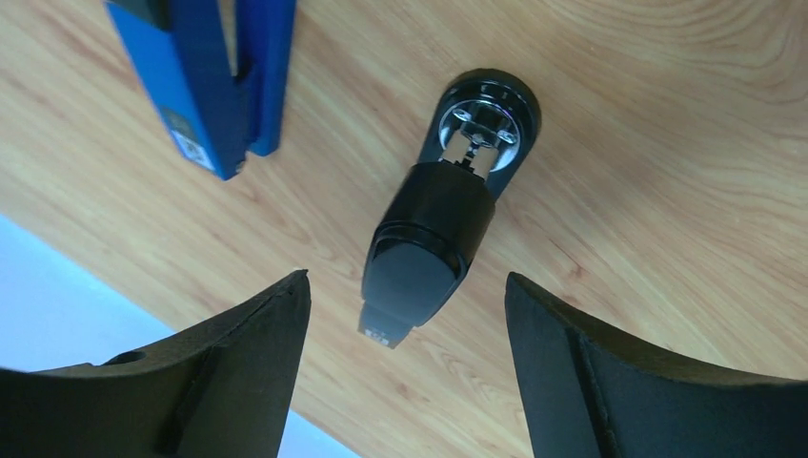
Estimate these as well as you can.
[request] How far must the end effector move forward until its tips are level with the blue stapler?
Options: 0.10 meters | 0.04 meters | 0.44 meters | 0.21 meters
[reply] 0.04 meters
[request] Looking at the image, does the blue stapler sit to the right of the end effector?
Options: Yes | No
[reply] No
